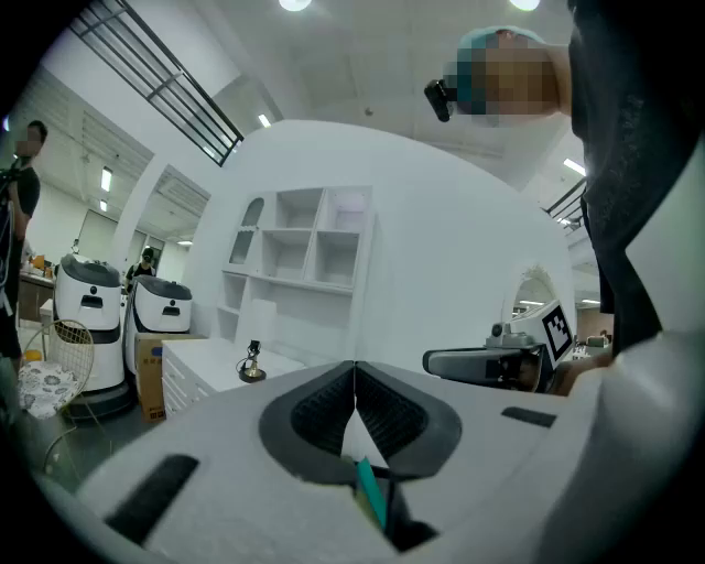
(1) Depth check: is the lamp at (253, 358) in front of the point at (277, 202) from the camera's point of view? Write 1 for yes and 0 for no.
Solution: 1
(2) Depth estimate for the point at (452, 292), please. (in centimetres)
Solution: approx. 93.3 cm
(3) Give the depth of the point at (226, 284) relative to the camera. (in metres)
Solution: approx. 1.041 m
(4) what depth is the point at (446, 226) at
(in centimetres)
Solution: approx. 103.2 cm
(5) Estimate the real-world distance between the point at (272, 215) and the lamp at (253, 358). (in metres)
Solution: approx. 0.945 m
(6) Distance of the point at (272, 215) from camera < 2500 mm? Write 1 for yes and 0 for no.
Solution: 1
